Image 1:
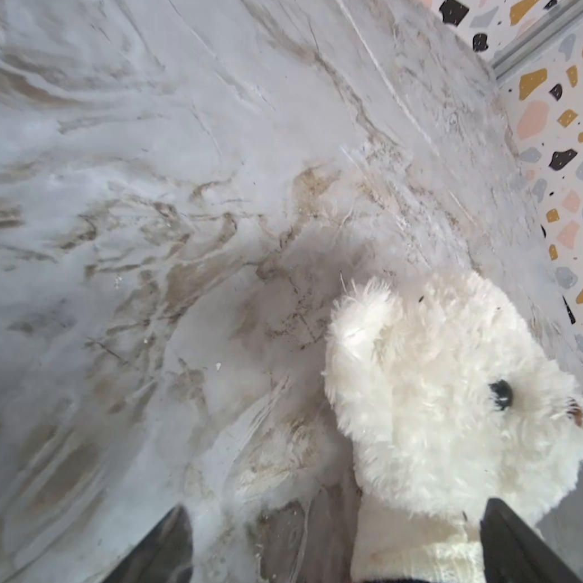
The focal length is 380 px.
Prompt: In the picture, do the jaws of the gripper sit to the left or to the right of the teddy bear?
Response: left

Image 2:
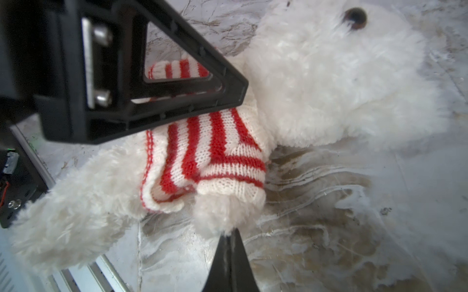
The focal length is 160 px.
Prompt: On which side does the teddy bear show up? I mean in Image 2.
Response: right

